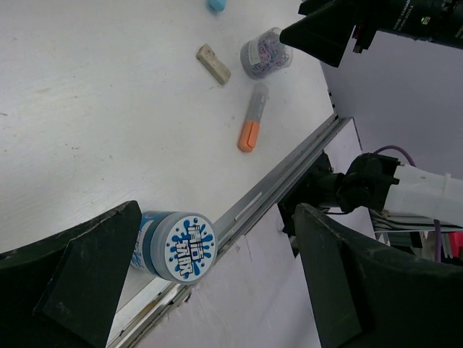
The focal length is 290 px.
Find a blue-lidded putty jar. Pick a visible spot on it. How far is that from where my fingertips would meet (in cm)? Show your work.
Where the fingertips would meet: at (215, 208), depth ≈ 14.9 cm
Blue-lidded putty jar: at (176, 246), depth ≈ 24.5 cm
Ahead = object depth − fingertip depth = 24.5 − 14.9 = 9.6 cm
Right of the fingertips ≈ -3.8 cm
Down from the fingertips ≈ 4.3 cm
Straight-line distance = √(ahead² + right² + down²) = √(9.6² + (-3.8)² + 4.3²) = 11.2 cm
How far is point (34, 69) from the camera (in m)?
0.238
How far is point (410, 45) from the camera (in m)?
0.571
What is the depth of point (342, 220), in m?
0.640
